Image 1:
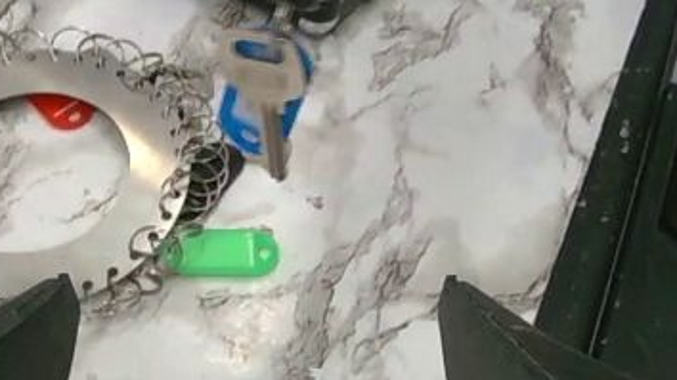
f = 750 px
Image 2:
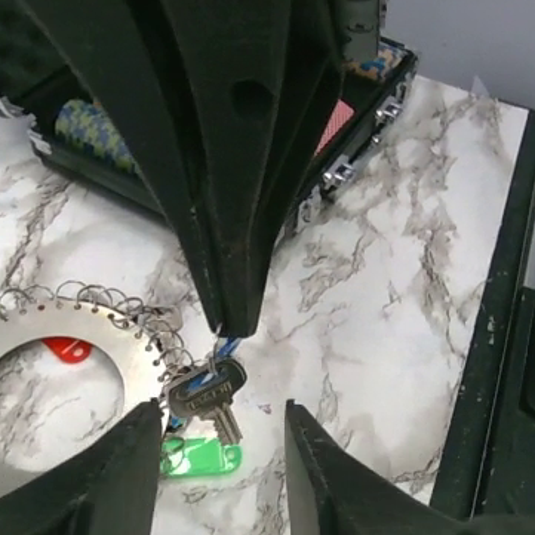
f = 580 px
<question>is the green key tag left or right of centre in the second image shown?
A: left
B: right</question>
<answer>A: left</answer>
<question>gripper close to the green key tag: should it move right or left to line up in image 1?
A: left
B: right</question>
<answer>A: left</answer>
